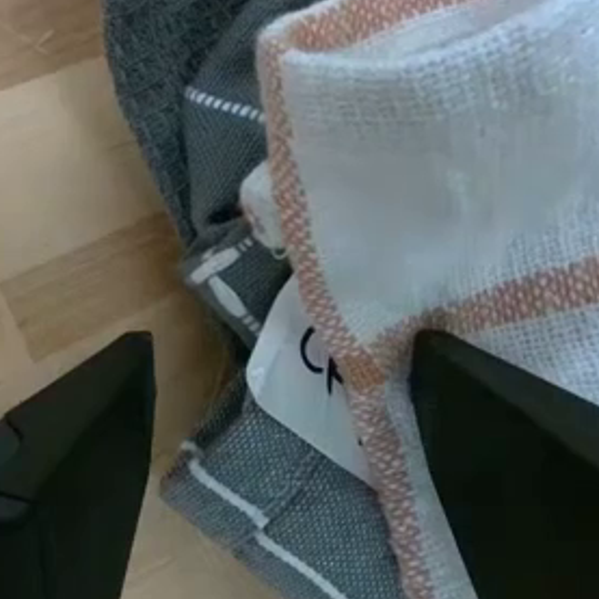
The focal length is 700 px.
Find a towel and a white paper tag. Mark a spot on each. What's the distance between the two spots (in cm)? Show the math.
Towel: pixel (576, 111), depth ≈ 9.0 cm
White paper tag: pixel (297, 388), depth ≈ 10.9 cm
Difference across the image ≈ 5.2 cm
Depth difference = 10.9 − 9.0 = 1.9 cm
Straight-line distance = √(difference across the image² + depth difference²) = √(5.2² + 1.9²) = 5.5 cm
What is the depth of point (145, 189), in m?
0.13
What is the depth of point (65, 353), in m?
0.12
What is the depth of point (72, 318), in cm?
12.0
